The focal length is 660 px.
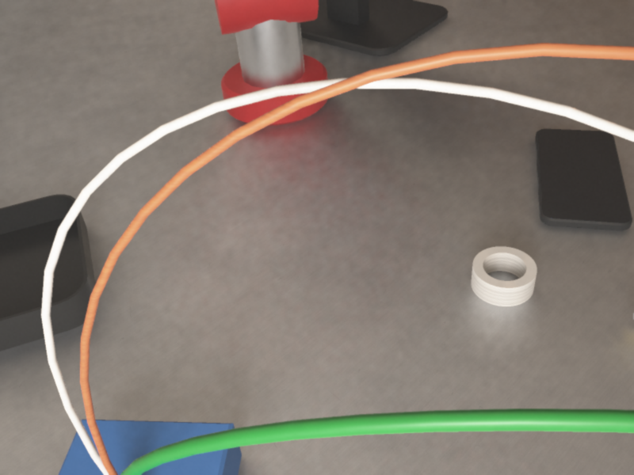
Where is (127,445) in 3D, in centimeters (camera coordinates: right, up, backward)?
(-11.0, -12.1, -38.4)

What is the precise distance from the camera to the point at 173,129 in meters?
0.26

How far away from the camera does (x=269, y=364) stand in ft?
1.54

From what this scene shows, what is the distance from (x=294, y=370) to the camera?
464mm

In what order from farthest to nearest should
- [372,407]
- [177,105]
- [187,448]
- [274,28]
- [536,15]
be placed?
[536,15] > [177,105] > [274,28] > [372,407] > [187,448]

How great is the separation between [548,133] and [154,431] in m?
0.48

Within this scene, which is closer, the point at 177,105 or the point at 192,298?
the point at 192,298

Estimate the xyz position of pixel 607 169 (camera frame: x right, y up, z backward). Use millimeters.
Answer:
(266, 63, -606)

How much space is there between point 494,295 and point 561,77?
0.39 meters

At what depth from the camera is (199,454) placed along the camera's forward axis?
37.5 cm

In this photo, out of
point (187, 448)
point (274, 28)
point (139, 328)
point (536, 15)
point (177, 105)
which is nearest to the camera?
point (187, 448)

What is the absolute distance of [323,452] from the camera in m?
0.41

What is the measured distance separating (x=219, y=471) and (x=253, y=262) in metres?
0.22

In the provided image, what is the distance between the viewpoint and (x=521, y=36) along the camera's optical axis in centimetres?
86.1

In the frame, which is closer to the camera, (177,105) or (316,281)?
(316,281)

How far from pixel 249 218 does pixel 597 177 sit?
31.8 centimetres

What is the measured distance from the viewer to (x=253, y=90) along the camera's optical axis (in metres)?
0.73

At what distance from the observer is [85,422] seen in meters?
0.40

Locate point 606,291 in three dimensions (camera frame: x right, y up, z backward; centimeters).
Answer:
(21.8, -4.1, -49.8)

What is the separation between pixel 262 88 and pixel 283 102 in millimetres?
34

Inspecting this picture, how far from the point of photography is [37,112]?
0.81 metres

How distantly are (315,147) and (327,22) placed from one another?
31.4 cm

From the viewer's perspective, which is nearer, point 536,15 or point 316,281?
point 316,281
